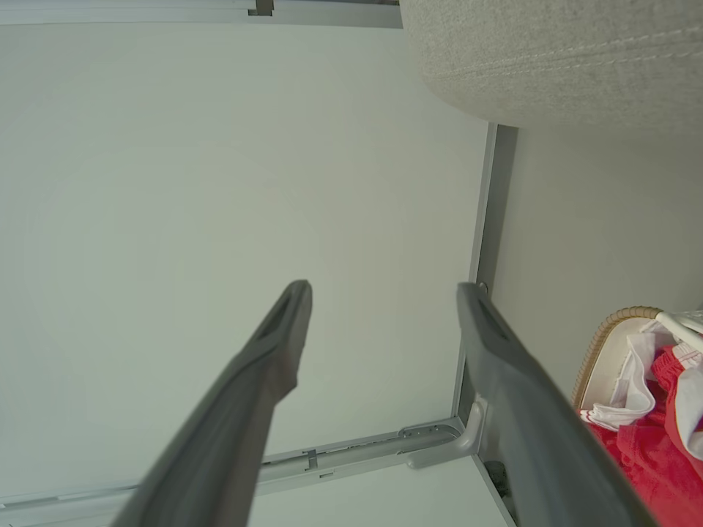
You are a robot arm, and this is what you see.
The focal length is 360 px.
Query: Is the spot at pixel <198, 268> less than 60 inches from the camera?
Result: Yes
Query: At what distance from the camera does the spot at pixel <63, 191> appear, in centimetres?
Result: Approximately 65.7 centimetres.
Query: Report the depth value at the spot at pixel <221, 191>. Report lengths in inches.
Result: 27.7 inches, roughly.
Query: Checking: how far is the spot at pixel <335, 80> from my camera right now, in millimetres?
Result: Approximately 657 millimetres.
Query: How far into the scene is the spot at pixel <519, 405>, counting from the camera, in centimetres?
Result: I'd say 6.7 centimetres.
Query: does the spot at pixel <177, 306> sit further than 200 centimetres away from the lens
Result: No
